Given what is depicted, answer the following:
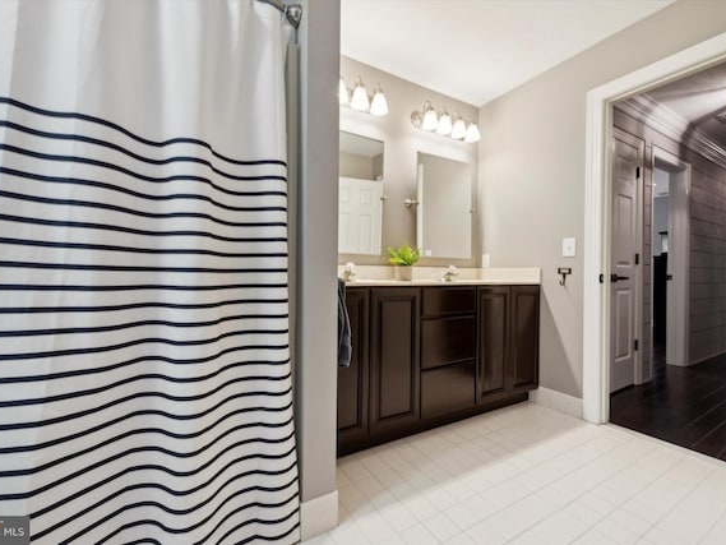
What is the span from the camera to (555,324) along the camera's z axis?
7.59 ft

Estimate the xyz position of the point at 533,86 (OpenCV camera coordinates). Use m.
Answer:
(1.24, -1.36, 2.46)

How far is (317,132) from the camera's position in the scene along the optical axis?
3.66 ft

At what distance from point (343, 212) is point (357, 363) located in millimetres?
1012

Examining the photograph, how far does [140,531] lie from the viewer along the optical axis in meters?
0.82

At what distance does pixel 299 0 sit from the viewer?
113cm

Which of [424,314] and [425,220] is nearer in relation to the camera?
[424,314]

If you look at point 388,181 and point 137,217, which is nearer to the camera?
point 137,217

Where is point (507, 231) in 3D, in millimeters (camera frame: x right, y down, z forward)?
(1115, -318, 2615)

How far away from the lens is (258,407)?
3.29 feet

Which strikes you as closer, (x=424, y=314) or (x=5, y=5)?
(x=5, y=5)

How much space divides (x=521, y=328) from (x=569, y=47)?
72.2 inches

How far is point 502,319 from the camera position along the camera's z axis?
2187mm

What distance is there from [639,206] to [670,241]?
1.03 metres

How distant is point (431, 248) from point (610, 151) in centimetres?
123

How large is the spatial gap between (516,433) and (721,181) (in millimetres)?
4222

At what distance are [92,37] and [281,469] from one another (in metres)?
1.21

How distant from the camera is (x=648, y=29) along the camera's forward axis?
188 cm

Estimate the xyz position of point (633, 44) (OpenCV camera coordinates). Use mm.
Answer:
(1532, -1299, 1942)

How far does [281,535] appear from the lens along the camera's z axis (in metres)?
1.03

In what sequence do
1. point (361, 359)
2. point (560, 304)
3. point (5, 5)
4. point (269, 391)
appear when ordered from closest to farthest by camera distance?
point (5, 5), point (269, 391), point (361, 359), point (560, 304)

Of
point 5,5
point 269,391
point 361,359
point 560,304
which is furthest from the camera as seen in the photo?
point 560,304

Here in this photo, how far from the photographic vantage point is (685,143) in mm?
3294
